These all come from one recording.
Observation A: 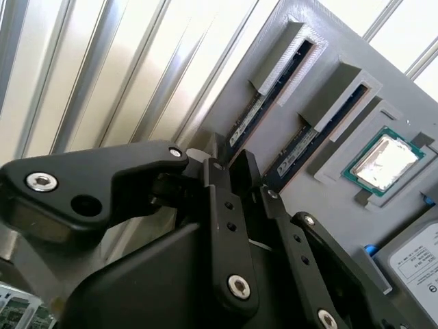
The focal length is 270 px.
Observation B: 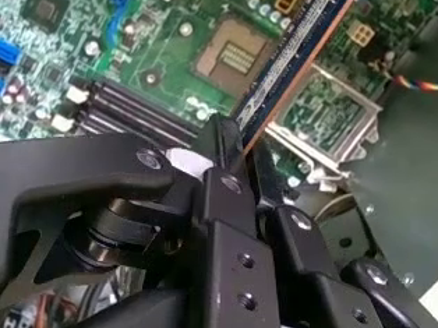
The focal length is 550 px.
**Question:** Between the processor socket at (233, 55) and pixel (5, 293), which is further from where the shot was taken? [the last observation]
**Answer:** processor socket at (233, 55)

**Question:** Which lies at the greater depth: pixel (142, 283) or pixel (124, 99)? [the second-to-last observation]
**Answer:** pixel (124, 99)

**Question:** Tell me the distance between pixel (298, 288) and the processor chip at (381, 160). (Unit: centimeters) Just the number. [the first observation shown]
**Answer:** 12.5

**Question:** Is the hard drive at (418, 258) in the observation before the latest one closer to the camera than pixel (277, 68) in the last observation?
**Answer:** no

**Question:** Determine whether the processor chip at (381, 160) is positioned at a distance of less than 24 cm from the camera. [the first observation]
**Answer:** yes

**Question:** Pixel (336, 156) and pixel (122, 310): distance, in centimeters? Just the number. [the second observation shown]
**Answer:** 28.1

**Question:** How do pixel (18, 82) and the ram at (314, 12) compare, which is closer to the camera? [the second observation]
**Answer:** ram at (314, 12)

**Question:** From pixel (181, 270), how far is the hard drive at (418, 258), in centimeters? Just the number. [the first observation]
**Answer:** 19.1

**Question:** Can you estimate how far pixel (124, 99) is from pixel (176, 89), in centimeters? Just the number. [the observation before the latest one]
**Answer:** 3.0

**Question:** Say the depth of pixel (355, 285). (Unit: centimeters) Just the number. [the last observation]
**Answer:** 11.2

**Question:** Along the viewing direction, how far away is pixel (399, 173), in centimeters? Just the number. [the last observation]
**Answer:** 30.4

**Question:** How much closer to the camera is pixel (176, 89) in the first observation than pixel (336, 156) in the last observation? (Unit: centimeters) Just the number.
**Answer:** 19.2

